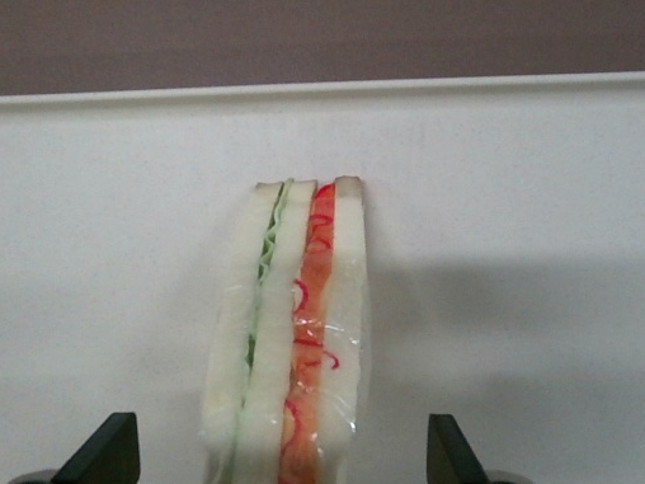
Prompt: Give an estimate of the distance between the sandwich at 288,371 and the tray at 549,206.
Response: 14.0 centimeters

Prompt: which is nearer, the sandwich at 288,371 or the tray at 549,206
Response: the sandwich

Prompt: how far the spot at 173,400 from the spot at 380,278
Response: 11.4 centimeters

